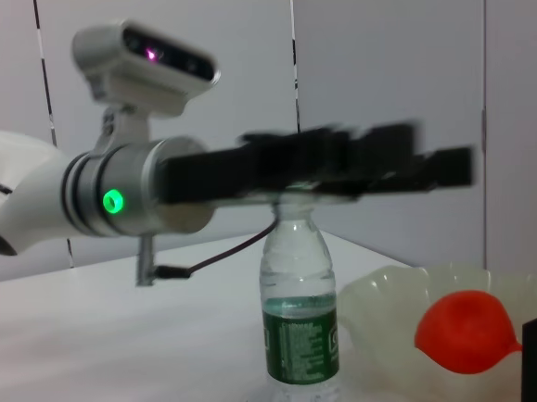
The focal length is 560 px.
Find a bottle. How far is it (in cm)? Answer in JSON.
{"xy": [298, 285], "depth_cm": 42.5}
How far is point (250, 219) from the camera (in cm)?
98.1
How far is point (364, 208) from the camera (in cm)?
85.0
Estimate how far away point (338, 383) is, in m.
0.455
